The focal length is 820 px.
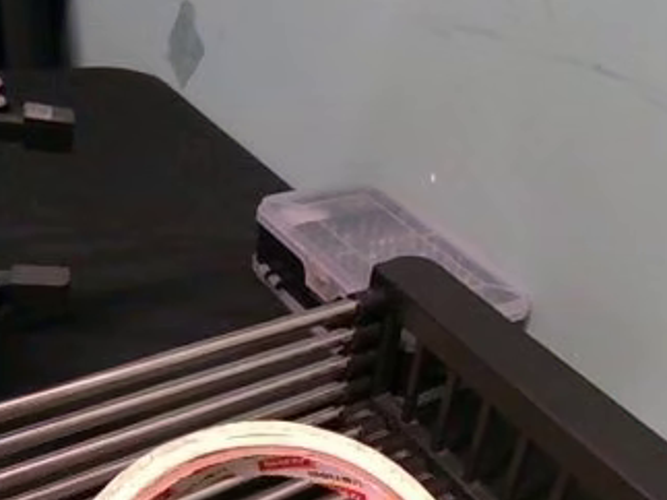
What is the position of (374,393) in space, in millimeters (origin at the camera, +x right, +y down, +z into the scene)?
(20, 71, 398)

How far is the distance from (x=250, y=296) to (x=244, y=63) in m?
0.254

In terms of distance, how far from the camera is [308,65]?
0.607 m

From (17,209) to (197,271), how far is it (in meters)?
0.135

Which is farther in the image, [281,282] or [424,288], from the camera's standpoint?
[281,282]

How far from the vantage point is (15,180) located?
605 mm

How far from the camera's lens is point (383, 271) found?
37.4cm

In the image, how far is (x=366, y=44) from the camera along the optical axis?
540 mm

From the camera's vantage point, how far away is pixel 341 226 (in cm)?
48.9

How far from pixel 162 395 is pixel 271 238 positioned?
183mm

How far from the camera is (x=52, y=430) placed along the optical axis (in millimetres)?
306

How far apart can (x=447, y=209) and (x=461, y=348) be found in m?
0.179

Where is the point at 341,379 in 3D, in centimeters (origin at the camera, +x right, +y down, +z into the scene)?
(0.4, 6.2, 39.1)

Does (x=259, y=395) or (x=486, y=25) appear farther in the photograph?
(x=486, y=25)

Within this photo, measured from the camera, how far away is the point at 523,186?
17.21 inches

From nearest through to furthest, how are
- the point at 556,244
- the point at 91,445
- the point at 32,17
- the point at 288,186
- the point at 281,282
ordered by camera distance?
1. the point at 91,445
2. the point at 556,244
3. the point at 281,282
4. the point at 288,186
5. the point at 32,17

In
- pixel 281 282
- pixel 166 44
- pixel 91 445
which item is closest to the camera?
pixel 91 445

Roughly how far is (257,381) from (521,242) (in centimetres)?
17.2

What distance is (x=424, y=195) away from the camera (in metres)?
0.515

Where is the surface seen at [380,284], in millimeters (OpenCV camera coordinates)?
(22, 16, 374)

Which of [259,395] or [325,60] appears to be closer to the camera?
[259,395]

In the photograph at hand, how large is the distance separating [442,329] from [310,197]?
19.4cm

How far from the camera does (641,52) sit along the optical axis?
359mm
